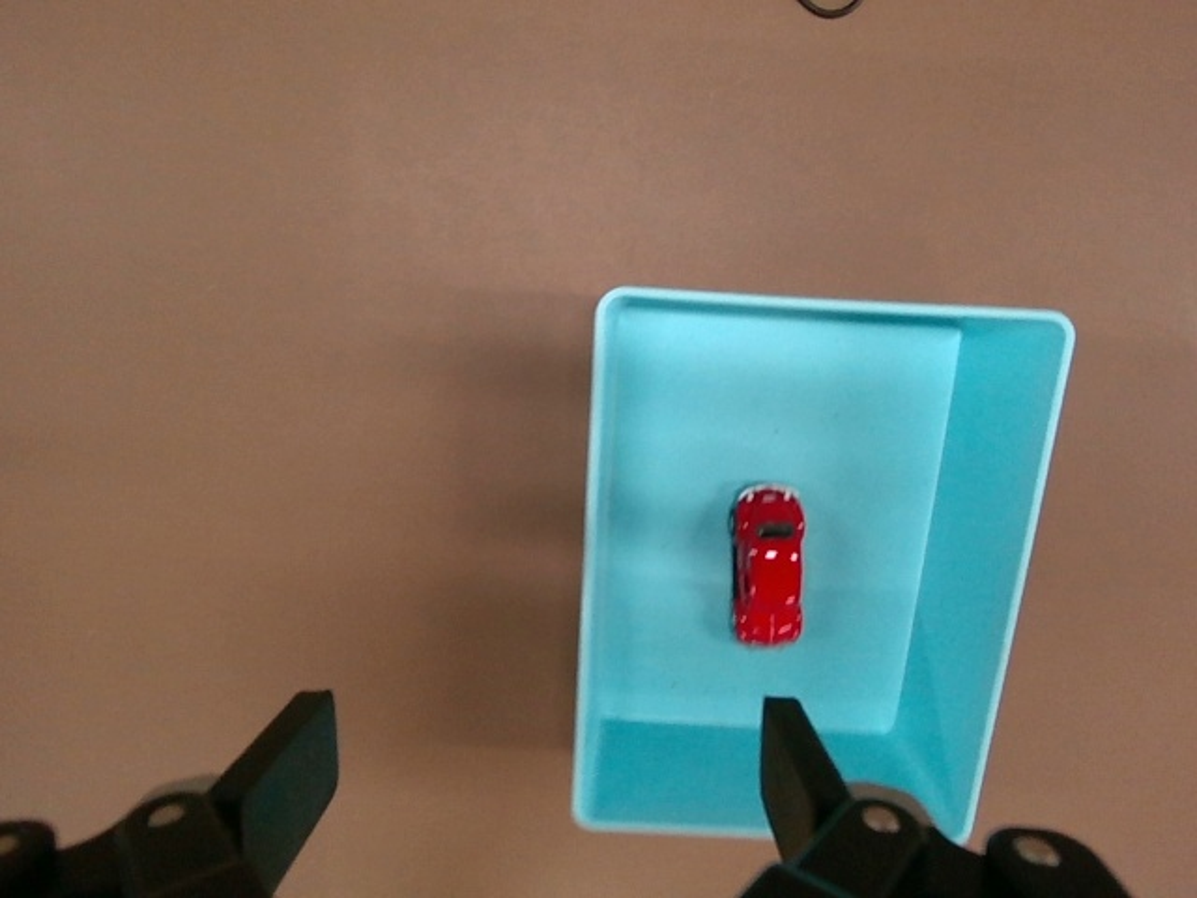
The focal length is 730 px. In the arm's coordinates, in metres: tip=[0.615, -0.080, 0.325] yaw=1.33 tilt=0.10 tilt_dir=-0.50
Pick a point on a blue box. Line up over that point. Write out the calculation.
Blue box: pixel (908, 420)
Spot straight below the gripper: (590, 469)
Error right in the picture ≈ 0.206 m
Error up in the picture ≈ 0.012 m
Picture right, in the arm's axes = (cos(yaw), sin(yaw)) = (cos(1.33), sin(1.33)) = (0.238, 0.971)
Picture up, in the arm's axes = (-sin(yaw), cos(yaw)) = (-0.971, 0.238)
Move = error right × picture right + error up × picture up = 0.206 × (0.238, 0.971) + 0.012 × (-0.971, 0.238) = (0.037, 0.203) m
Target = tip + move = (0.615, -0.080) + (0.037, 0.203) = (0.652, 0.123) m
Distance to move = √(0.037² + 0.203²) = 0.206 m
Lined up already (within 0.02 m)? 0.206 ≥ 0.02, so no
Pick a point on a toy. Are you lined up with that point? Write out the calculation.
Toy: pixel (767, 522)
Spot straight below the gripper: (590, 469)
Error right in the picture ≈ 0.109 m
Error up in the picture ≈ -0.046 m
Picture right, in the arm's axes = (cos(yaw), sin(yaw)) = (cos(1.33), sin(1.33)) = (0.238, 0.971)
Picture up, in the arm's axes = (-sin(yaw), cos(yaw)) = (-0.971, 0.238)
Move = error right × picture right + error up × picture up = 0.109 × (0.238, 0.971) + (-0.046) × (-0.971, 0.238) = (0.071, 0.095) m
Target = tip + move = (0.615, -0.080) + (0.071, 0.095) = (0.686, 0.015) m
Distance to move = √(0.071² + 0.095²) = 0.119 m
Lined up (within 0.02 m)? 0.119 ≥ 0.02, so no
